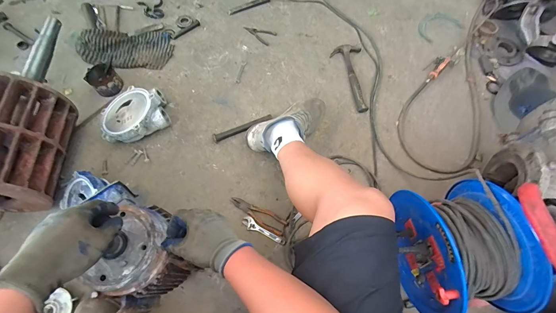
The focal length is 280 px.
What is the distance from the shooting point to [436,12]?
1.28m

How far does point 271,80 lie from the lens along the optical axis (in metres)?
1.11

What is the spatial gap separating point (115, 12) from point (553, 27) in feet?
6.67

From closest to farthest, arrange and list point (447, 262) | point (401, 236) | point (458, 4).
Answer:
point (447, 262), point (401, 236), point (458, 4)

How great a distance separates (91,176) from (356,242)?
75.6 centimetres

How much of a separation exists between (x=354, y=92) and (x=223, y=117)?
1.667 feet

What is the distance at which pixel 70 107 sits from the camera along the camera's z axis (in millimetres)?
913

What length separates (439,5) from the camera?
51.32 inches

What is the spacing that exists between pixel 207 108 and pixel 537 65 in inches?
54.01

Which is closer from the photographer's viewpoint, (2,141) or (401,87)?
(2,141)

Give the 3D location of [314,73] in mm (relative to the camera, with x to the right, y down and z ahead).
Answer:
(147, -334, 1130)

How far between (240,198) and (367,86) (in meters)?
0.65

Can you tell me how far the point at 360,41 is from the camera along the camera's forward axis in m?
1.20

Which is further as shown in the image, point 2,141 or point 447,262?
point 2,141

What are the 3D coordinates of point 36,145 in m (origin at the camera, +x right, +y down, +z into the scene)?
(-0.689, -0.032, 0.799)

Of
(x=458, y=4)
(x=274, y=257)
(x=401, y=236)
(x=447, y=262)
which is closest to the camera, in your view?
(x=447, y=262)

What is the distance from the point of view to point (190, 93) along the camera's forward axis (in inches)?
43.09

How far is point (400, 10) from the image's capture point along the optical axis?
51.11 inches

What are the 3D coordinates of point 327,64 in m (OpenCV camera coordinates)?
(0.203, -0.375, 1.148)

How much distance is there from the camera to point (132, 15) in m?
1.30

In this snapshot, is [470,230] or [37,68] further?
[37,68]

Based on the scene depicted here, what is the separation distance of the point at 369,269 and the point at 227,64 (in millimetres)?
974

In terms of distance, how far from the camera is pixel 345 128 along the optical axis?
1.02 metres
